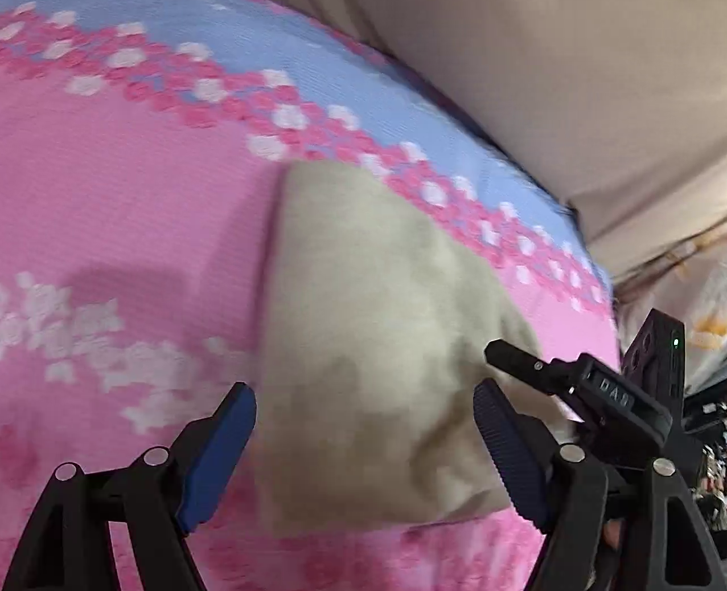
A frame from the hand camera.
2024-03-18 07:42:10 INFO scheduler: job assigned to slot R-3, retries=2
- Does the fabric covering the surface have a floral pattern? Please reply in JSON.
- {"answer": "yes"}
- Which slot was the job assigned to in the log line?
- The job was assigned to slot R-3.
- Work out how far the beige fuzzy knit garment at (370, 341) is from the camera's viewpoint.
- 21.2 centimetres.
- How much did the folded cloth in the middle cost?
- I can't tell its price from the photo.
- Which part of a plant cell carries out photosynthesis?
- The chloroplast
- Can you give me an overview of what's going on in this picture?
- A soft piece of cloth lies on a brightly colored, patterned sheet. Black gripper fingers with blue pads reach in from the bottom of the view. Pale fabric and some clutter can be seen off to the right.
